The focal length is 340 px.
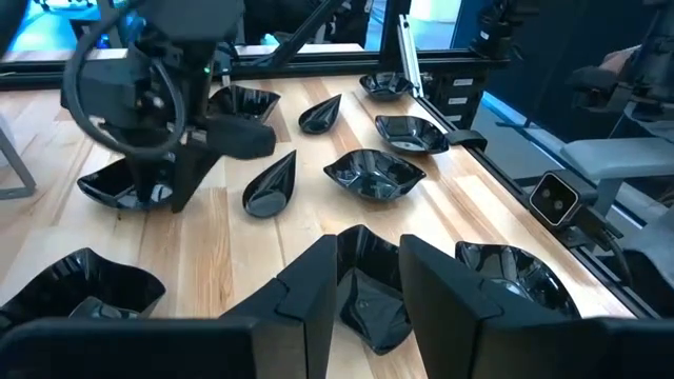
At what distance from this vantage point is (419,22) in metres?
3.46

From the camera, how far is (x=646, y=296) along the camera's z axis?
293 millimetres

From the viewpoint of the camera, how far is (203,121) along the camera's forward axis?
0.27 meters

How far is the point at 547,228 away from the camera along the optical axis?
34.9 centimetres

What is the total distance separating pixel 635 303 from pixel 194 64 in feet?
1.34

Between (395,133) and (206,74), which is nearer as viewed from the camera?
(206,74)

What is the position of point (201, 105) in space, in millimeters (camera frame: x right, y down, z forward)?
(-110, -70, 271)

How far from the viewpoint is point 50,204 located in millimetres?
332

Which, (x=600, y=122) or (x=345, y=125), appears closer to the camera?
(x=345, y=125)

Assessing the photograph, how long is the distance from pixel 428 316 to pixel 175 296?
0.24 meters

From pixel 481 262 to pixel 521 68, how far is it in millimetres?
2400

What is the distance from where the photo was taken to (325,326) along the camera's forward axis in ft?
0.27

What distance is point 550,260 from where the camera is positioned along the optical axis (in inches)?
12.57

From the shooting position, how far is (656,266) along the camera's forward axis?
0.56m

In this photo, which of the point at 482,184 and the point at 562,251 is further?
the point at 482,184

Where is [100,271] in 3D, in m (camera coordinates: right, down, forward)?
(-0.175, 0.057, 0.247)

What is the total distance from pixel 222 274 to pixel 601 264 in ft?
1.13

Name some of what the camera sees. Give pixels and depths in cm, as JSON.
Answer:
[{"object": "teardrop plate", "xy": [269, 183], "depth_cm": 35.6}, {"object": "wavy plate", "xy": [369, 300], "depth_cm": 27.1}]
